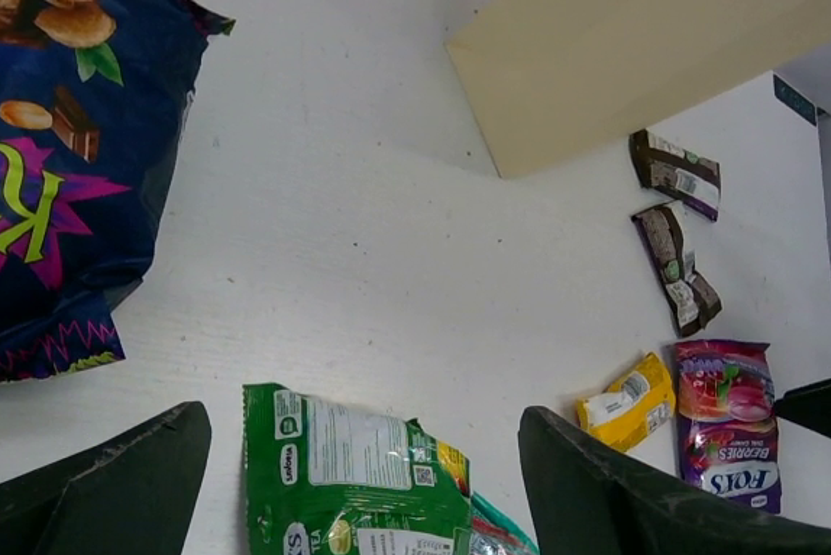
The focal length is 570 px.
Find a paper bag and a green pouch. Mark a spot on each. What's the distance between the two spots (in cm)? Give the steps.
Paper bag: pixel (563, 76), depth ≈ 36.1 cm
Green pouch: pixel (361, 518), depth ≈ 28.7 cm
Difference in the image plane ≈ 29.0 cm
Depth difference = 36.1 - 28.7 = 7.4 cm
Total distance = sqrt(difference in the image plane^2 + depth difference^2) = sqrt(29.0^2 + 7.4^2) = 29.9 cm
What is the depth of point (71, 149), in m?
0.232
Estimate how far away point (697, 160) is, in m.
0.552
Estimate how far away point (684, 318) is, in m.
0.522
